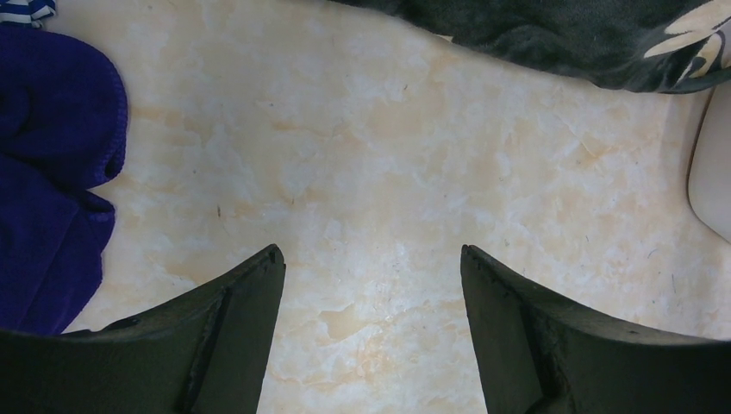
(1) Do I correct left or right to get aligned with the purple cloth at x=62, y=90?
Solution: Confirmed: left.
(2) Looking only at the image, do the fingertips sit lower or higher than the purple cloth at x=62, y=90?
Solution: In the image, the fingertips appear lower than the purple cloth at x=62, y=90.
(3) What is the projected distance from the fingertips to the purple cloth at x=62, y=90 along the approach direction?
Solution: The purple cloth at x=62, y=90 is 12.8 centimetres ahead.
